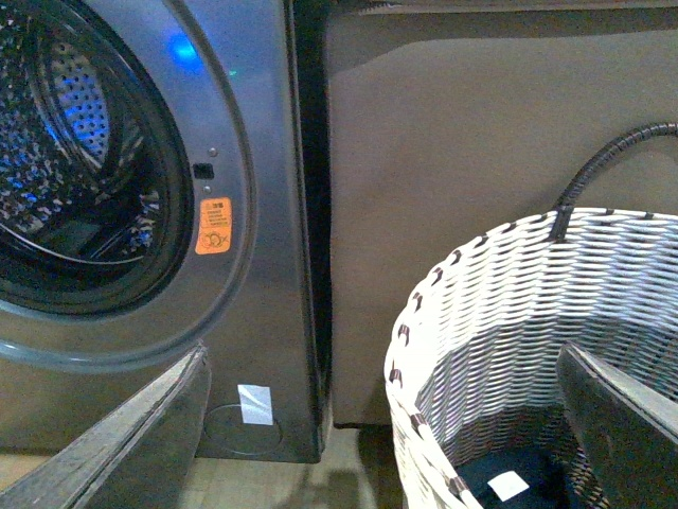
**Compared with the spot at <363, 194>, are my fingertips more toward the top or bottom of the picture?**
The fingertips are closer to the bottom edge than the spot at <363, 194>.

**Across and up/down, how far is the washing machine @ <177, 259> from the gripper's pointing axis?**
It's 17.8 centimeters left and 15.1 centimeters down.

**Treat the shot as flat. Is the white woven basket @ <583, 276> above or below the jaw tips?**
In the shot, the white woven basket @ <583, 276> is above the jaw tips.

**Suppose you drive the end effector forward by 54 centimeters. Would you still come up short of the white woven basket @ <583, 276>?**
no

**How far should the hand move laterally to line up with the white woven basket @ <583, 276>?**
23.4 centimeters right or so.

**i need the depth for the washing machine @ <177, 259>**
Roughly 44.1 centimeters.

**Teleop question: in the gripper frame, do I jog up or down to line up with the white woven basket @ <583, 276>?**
You'd move down.

